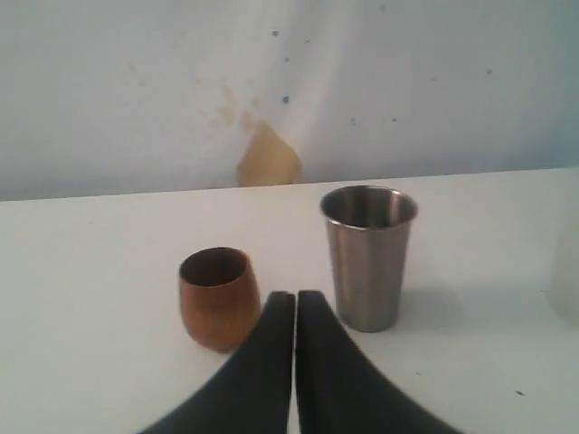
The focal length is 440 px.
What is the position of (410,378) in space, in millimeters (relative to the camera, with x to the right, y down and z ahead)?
(102, 152, 377)

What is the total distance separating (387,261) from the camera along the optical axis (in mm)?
389

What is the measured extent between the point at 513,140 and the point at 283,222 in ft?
1.50

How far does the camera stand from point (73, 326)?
0.46m

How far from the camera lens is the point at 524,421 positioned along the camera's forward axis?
33.4 cm

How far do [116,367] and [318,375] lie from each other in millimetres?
389

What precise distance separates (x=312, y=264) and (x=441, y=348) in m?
0.18

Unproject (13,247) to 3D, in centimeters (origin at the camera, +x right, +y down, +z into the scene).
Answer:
(-37.9, 6.9, 62.1)

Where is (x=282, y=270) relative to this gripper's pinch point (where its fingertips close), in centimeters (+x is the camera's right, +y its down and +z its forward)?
(-0.8, 5.7, 41.7)

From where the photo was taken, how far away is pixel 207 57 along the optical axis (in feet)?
2.33

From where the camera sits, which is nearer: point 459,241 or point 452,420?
point 452,420

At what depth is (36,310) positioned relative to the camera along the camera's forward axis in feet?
1.61

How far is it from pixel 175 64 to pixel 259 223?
0.29 m

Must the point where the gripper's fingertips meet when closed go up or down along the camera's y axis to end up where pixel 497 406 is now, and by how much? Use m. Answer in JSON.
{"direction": "down", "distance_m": 0.130}

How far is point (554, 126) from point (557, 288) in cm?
44.7

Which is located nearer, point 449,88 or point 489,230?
point 489,230

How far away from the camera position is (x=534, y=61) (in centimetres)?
74.0

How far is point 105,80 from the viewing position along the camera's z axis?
0.72 meters

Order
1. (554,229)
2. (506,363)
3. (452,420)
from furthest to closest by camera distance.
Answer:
(554,229) > (506,363) > (452,420)

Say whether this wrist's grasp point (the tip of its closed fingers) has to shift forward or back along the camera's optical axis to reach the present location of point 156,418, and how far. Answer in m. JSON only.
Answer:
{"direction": "forward", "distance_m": 0.237}

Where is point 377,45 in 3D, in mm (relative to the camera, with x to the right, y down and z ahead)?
(143, -242, 716)

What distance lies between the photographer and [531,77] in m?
0.75

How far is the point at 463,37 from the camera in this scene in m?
0.72

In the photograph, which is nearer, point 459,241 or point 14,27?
point 459,241

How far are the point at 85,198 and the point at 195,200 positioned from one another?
0.20 meters

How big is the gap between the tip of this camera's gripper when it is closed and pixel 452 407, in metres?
0.29

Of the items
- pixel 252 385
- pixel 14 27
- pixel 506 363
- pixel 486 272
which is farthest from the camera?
pixel 14 27
